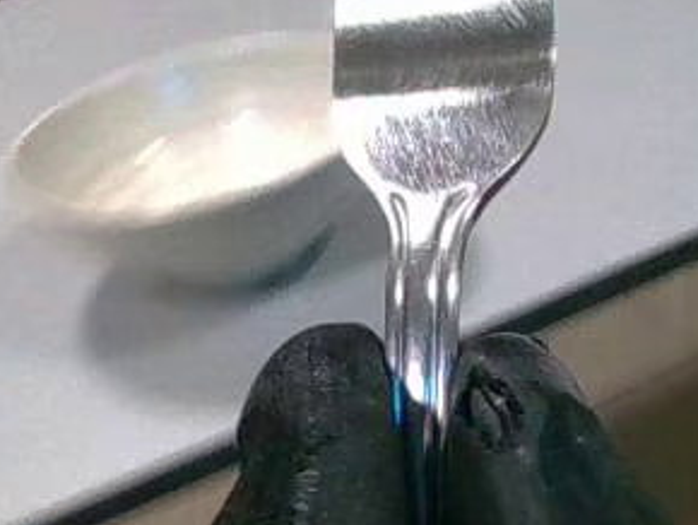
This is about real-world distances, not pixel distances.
Operator: Tell me the distance between point <160, 107> and point <39, 193>.
Robot: 92 millimetres
Operator: Work out how far point <39, 193> is from the camera's viewpoint.
Robot: 360 millimetres
Operator: Distance from camera to point <145, 316>: does it exceed 800 millimetres?
Robot: no
Operator: How far off is point <424, 381> from whoever took this picture?
Robot: 89 millimetres
Operator: If you measured from the camera, would point <280, 152> or point <150, 362> be closer?
Robot: point <150, 362>
Operator: How far does point <18, 292> lie from the point of view of this shot?
Robot: 412 millimetres
Operator: distance camera point <160, 107>
Robot: 435 millimetres
